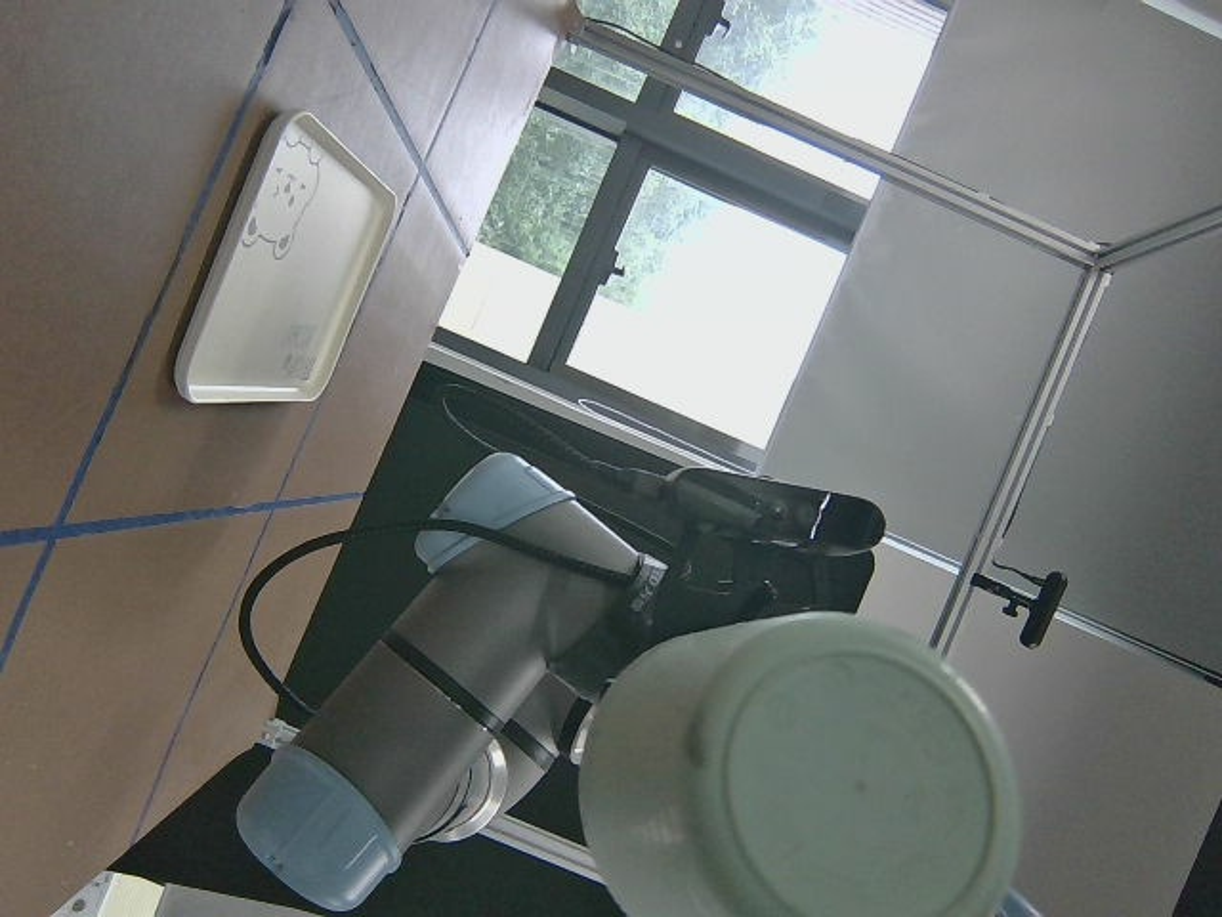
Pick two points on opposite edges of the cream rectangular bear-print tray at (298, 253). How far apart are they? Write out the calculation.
True span: about 22.3 cm
Edges: (239, 399), (341, 146)
Span in the image = sqrt((341 - 239)^2 + (399 - 146)^2) = 273 px
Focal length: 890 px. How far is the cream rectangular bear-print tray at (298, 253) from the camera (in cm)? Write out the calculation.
Depth = focal length * true span / span in the image = 890 * 22.3 / 273 = 72.7 cm
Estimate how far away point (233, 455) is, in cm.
78.2
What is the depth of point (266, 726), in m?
1.339
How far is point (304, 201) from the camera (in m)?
0.703
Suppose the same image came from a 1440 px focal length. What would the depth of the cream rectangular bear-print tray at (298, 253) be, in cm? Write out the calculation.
Depth = focal length * true span / span in the image = 1440 * 22.3 / 273 = 117.6 cm
